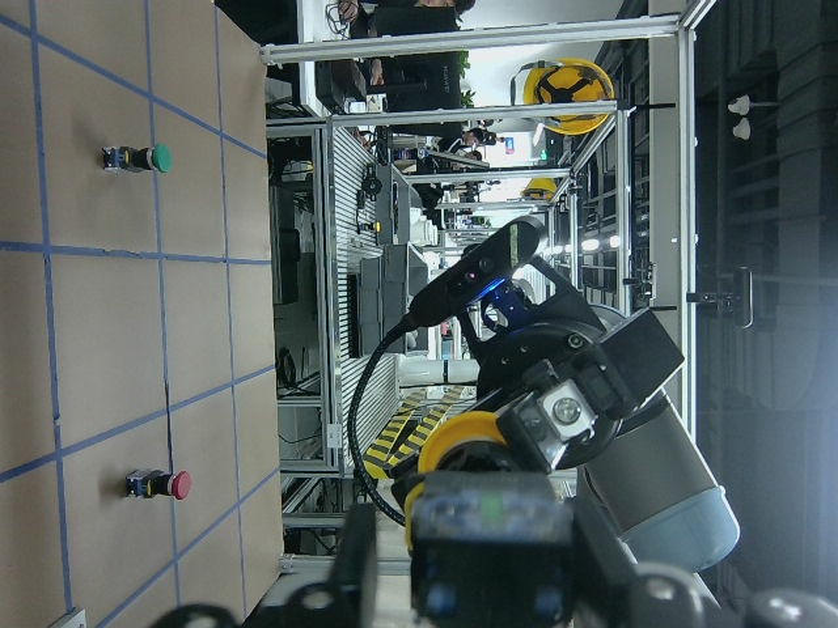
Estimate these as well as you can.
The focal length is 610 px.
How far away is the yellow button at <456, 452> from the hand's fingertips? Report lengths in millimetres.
That's about 69 millimetres.
